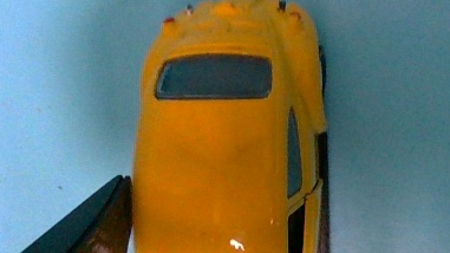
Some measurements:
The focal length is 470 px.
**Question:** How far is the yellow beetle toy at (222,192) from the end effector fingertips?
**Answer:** Looks like 2.4 centimeters.

